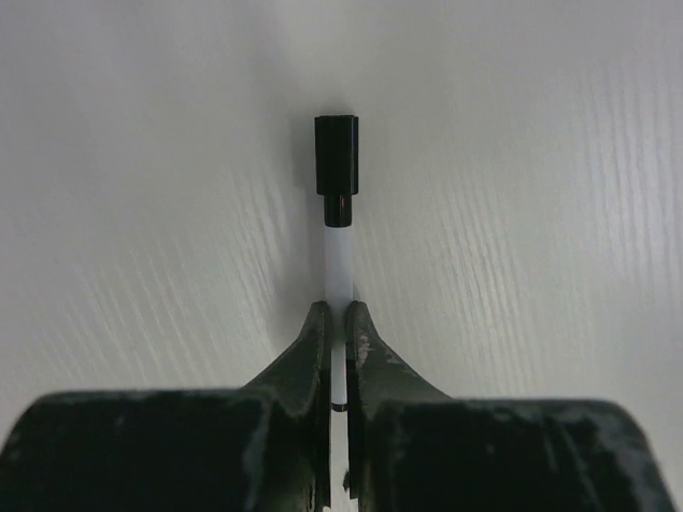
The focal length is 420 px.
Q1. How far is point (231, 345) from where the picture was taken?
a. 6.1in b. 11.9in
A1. a.

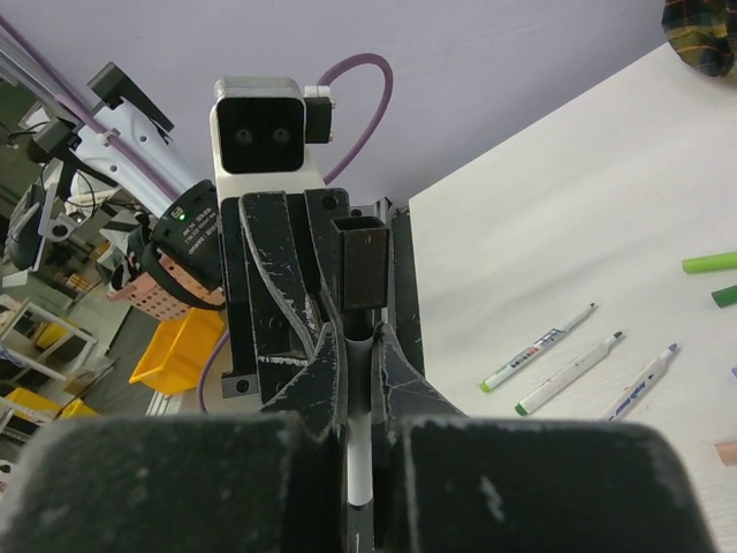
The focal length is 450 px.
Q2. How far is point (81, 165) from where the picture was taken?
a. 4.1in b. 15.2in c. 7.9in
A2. b.

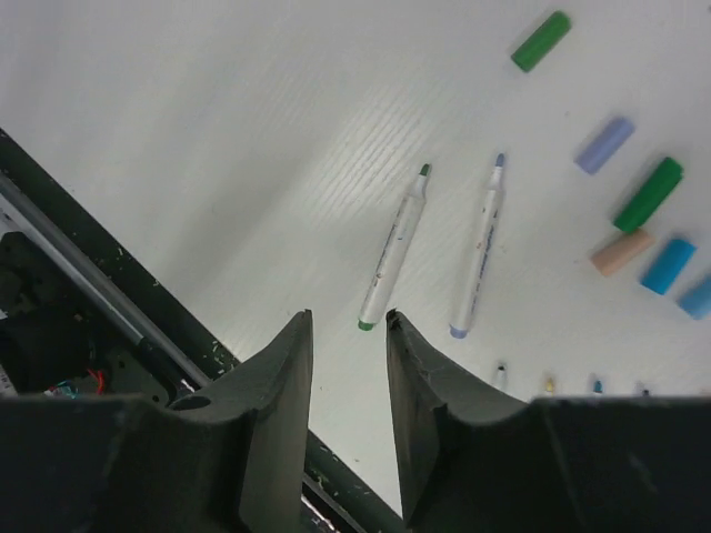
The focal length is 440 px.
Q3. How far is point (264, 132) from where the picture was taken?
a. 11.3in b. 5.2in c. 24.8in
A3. a.

